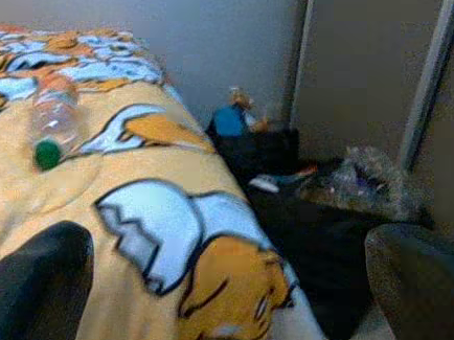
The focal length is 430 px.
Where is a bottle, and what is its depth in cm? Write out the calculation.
Location: (54, 120)
Endpoints: (30, 121), (77, 121)
Size in the image = 77 - 30 = 47 px
Actual size ~ 5.4 cm
Distance from the camera = focal length * actual size / size in the image = 430 * 5.4 / 47 = 49.4 cm
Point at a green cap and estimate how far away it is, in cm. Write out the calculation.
Location: (47, 152)
Endpoints: (48, 139), (48, 170)
Size in the image = 170 - 139 = 31 px
Actual size ~ 3.2 cm
Distance from the camera = focal length * actual size / size in the image = 430 * 3.2 / 31 = 44.4 cm
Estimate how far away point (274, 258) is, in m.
0.453
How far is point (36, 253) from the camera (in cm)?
8.1
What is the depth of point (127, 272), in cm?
37.8
